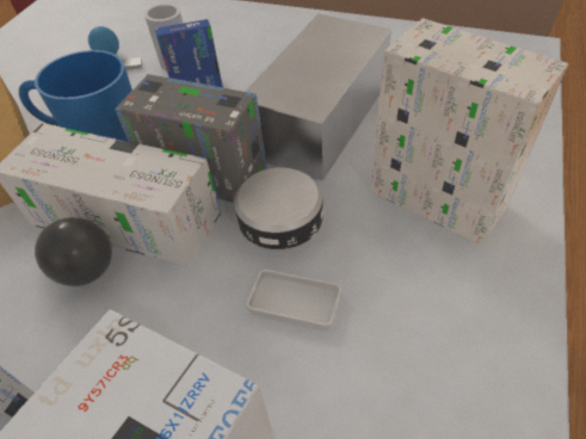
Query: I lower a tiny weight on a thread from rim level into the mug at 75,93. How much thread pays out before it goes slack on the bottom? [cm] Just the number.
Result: 7.5
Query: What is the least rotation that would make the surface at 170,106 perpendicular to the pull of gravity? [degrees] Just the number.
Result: 0
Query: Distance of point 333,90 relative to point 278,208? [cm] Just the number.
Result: 14.2
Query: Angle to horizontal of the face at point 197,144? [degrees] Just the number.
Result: 90
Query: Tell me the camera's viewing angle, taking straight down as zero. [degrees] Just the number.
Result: 42
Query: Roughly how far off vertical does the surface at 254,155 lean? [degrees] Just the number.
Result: 0
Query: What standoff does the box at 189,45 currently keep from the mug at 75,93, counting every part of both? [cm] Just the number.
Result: 5.4
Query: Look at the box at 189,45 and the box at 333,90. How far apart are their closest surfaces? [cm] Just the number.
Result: 9.7
